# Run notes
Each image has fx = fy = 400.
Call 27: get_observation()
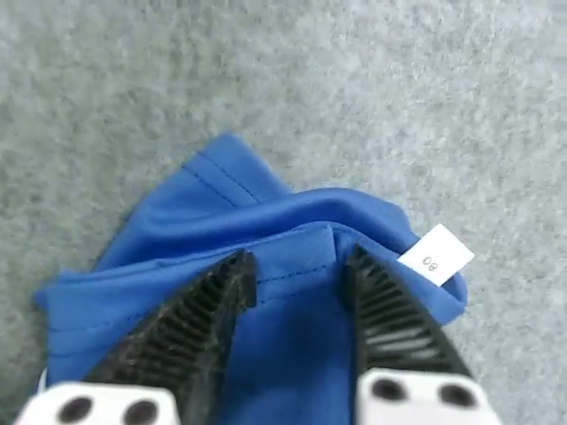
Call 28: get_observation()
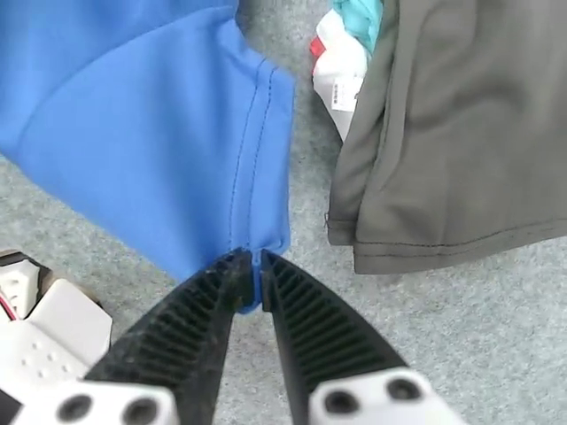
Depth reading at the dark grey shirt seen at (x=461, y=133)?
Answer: 0.171 m.
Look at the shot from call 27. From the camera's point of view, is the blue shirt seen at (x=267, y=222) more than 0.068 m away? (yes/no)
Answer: Yes.
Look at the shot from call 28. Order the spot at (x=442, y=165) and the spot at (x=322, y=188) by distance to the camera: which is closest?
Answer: The spot at (x=442, y=165).
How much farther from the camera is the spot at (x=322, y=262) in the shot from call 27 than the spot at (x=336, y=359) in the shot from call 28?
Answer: 0.042 m.
